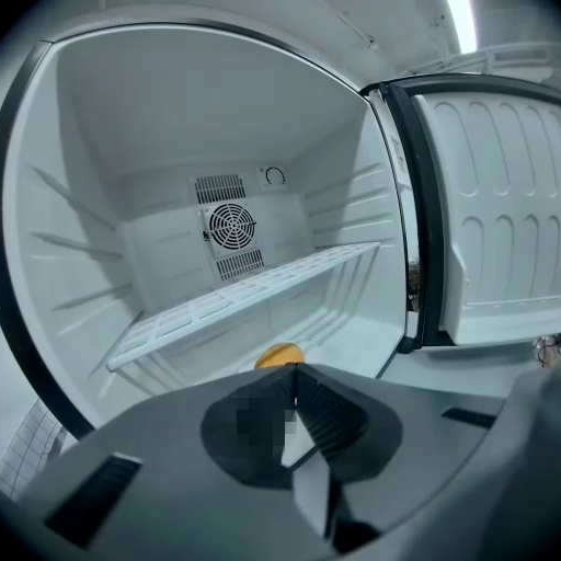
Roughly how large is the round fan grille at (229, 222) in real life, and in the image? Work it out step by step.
Actual size ≈ 8.6 cm
Opposite edges: (220, 206), (244, 248)
Size in the image = sqrt((244 - 220)^2 + (248 - 206)^2) = 48 px
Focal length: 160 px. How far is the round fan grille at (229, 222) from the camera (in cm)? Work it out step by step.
Depth = focal length * actual size / size in the image = 160 * 8.6 / 48 = 28.7 cm
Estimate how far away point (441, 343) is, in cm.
23.5
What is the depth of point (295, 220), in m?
0.36
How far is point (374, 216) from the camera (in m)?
0.25
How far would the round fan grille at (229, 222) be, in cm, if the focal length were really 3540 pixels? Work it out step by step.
Depth = focal length * actual size / size in the image = 3540 * 8.6 / 48 = 634.2 cm
